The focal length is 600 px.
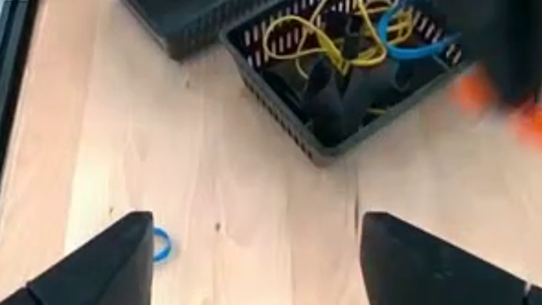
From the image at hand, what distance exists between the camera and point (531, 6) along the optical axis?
0.210 metres

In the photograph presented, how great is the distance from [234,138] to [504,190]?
17.8 centimetres

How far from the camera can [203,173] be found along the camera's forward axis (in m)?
0.395

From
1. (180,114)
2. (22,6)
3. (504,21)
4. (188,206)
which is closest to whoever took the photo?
(504,21)

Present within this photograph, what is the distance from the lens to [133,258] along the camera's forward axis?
85 mm

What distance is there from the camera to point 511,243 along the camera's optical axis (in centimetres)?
38.6

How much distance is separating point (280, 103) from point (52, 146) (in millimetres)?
161

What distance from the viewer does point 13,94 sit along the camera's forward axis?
16.60 inches

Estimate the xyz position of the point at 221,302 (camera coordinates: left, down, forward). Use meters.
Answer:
(0.031, 0.089, 0.357)

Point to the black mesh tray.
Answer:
(348, 57)

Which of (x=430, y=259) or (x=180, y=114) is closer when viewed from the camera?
(x=430, y=259)

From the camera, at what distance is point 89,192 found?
1.259 ft

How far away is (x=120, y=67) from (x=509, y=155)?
0.909 ft

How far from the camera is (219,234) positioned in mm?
376

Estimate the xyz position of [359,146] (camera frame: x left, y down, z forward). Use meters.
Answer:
(-0.058, -0.005, 0.411)

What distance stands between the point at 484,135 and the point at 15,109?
328 mm

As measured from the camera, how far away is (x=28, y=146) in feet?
1.304

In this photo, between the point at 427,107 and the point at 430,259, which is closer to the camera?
the point at 430,259
